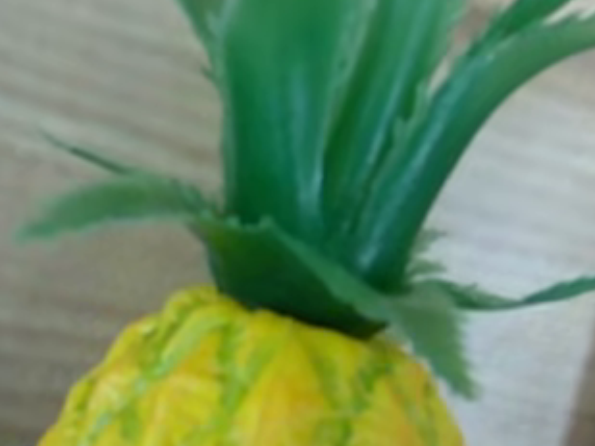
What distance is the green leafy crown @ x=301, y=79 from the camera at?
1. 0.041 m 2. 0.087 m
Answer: 2.
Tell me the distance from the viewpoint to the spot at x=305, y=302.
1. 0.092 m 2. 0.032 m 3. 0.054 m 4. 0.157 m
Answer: 1.
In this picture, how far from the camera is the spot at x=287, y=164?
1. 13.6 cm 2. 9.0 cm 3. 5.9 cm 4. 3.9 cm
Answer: 2.
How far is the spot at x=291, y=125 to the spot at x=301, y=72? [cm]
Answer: 0.6 cm
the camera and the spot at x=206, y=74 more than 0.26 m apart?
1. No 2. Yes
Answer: 1.
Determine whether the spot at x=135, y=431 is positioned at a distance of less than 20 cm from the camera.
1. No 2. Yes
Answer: 2.
